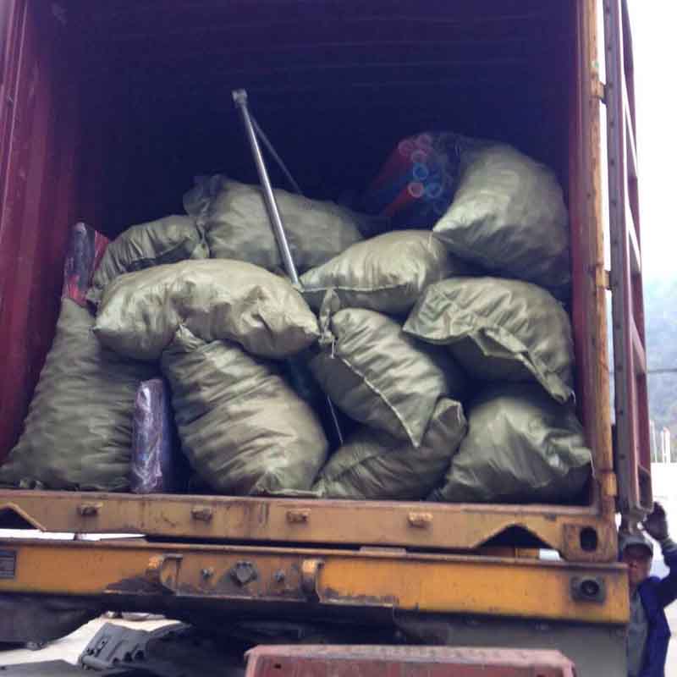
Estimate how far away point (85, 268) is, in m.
3.217
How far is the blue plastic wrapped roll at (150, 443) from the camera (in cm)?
273.4
